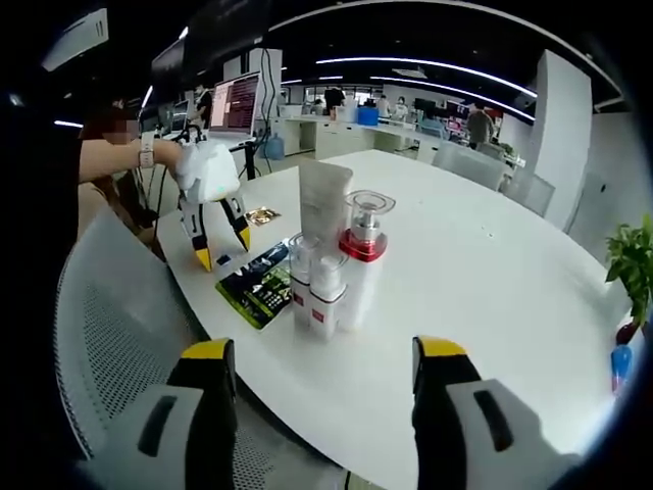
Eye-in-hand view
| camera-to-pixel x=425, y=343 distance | 9 centimeters |
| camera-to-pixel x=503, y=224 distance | 52 centimeters |
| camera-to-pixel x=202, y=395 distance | 6 centimeters |
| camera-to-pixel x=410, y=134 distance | 230 centimeters |
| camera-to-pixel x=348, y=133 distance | 258 centimeters |
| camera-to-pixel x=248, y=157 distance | 79 centimeters |
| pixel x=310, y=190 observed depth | 19 centimeters |
